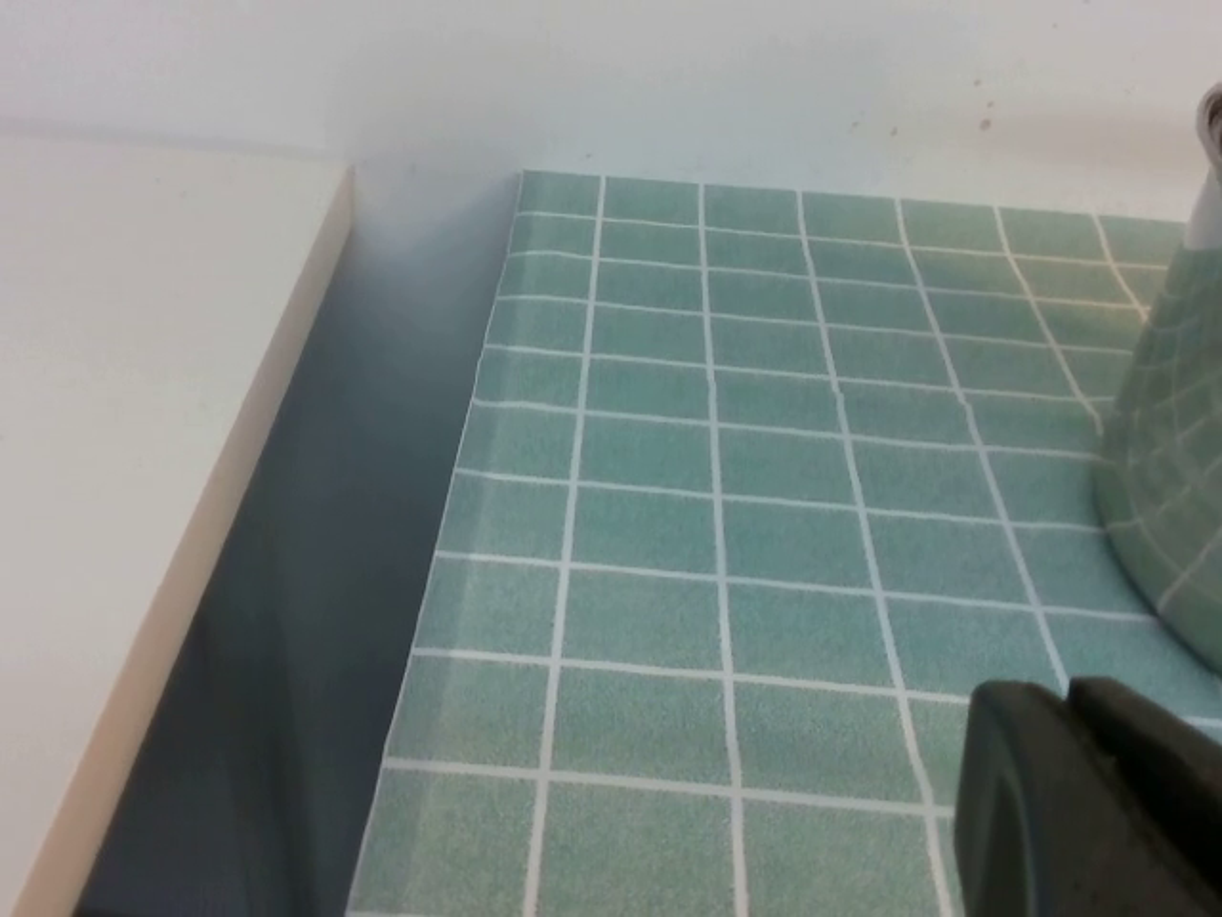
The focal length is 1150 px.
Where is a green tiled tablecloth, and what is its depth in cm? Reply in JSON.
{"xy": [764, 480], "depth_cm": 41.3}
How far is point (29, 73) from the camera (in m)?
0.57
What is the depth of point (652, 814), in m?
0.30
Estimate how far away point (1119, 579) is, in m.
0.39
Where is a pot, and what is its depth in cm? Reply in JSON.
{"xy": [1175, 461], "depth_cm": 35.3}
